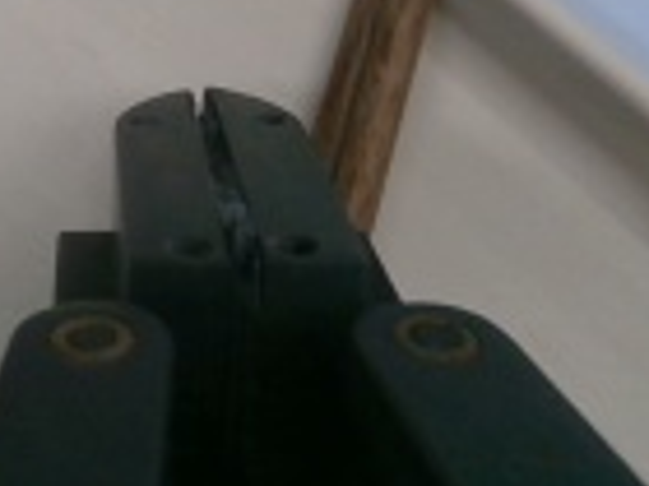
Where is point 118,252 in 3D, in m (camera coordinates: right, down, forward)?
(-0.017, 0.001, 0.083)

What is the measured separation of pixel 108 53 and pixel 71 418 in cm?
5.8

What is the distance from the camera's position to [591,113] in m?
0.115

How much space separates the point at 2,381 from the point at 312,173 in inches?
1.32

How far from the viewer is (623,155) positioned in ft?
0.380

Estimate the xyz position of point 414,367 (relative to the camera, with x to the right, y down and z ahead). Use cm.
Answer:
(0.6, 0.8, 7.3)

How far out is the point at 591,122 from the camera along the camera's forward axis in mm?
115

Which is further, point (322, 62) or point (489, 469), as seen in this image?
point (322, 62)

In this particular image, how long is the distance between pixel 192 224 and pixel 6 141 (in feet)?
0.126

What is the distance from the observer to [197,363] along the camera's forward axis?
0.261 feet

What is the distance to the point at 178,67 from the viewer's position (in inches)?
4.40

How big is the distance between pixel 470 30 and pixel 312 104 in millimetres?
19

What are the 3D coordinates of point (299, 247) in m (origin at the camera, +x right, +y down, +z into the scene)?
(-0.002, 0.000, 0.081)

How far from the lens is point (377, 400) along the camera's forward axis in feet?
0.236

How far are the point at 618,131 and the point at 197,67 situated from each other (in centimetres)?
4.5

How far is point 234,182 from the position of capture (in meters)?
0.088

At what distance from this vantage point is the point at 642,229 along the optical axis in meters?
0.117

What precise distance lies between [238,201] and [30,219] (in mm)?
34

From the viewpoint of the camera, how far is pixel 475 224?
11.5 centimetres
